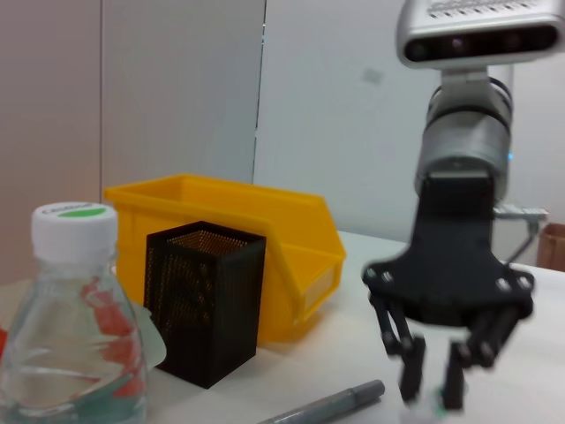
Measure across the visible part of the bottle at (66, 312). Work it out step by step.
True size ≈ 4.5 cm
Opposite edges: (17, 312), (134, 312)
Size in pixels = 134 - 17 = 117 px
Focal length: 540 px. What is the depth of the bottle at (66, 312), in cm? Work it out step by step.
Depth = focal length · true size / size in pixels = 540 · 4.5 / 117 = 20.8 cm
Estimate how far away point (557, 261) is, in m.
2.505
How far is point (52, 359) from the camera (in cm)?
19.9
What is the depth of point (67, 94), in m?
0.558
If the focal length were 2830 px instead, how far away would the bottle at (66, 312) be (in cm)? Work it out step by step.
Depth = focal length · true size / size in pixels = 2830 · 4.5 / 117 = 108.8 cm
